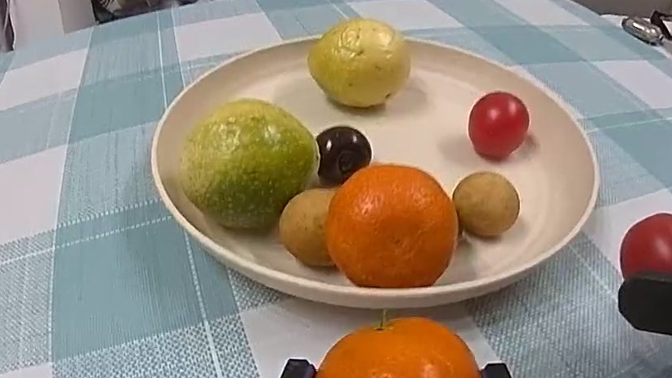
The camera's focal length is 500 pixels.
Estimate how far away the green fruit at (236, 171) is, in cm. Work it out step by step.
Physical span ≈ 4.6 cm
Endpoints: (203, 210), (288, 113)
Span in the image = √((288 − 203)² + (210 − 113)²) = 129 px
Distance = focal length × physical span / span in the image = 500 × 4.6 / 129 = 17.8 cm
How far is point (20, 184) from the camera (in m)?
0.21
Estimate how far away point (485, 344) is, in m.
0.17
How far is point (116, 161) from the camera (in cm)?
22.6
